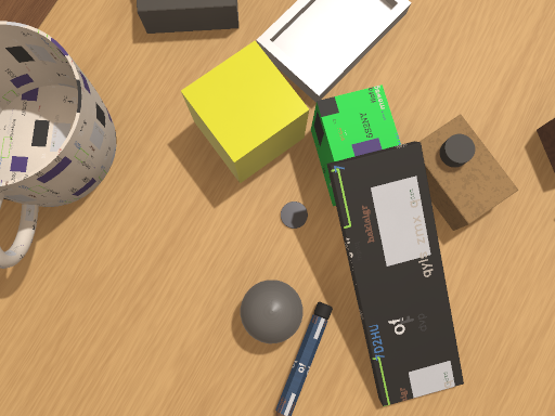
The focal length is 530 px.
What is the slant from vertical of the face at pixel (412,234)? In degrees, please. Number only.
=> 67
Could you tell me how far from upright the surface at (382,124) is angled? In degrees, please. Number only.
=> 90
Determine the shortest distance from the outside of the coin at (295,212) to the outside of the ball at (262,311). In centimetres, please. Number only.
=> 4.0
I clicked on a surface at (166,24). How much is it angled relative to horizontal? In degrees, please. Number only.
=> 90
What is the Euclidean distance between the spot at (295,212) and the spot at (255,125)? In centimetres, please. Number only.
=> 7.5
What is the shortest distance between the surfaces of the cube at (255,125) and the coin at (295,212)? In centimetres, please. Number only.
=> 3.1
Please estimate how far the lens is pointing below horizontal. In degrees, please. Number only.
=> 80
